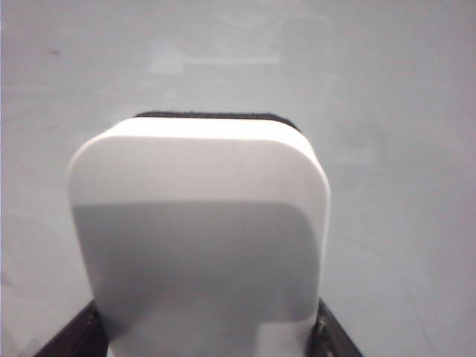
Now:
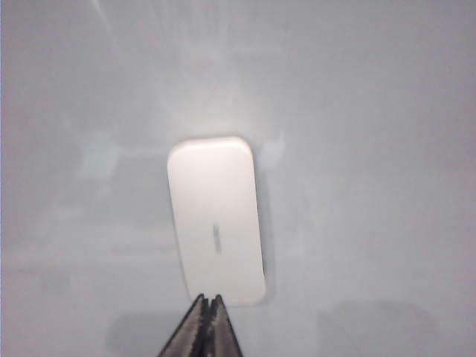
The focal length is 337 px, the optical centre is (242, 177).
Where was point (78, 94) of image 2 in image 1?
out of view
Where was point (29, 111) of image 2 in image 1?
out of view
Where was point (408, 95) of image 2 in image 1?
out of view
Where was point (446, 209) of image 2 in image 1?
out of view
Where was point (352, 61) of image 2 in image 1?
out of view
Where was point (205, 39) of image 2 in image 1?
out of view
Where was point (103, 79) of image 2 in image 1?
out of view
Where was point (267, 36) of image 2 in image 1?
out of view
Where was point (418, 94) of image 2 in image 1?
out of view
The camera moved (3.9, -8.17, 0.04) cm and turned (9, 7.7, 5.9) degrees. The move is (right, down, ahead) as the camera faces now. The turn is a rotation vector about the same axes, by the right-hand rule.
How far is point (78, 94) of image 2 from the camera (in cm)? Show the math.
Match in image 1: out of view, so can't triangulate
Depth by eye ~ 23.6 cm
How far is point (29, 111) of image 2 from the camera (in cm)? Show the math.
Match in image 1: out of view, so can't triangulate
Depth by eye ~ 24.0 cm
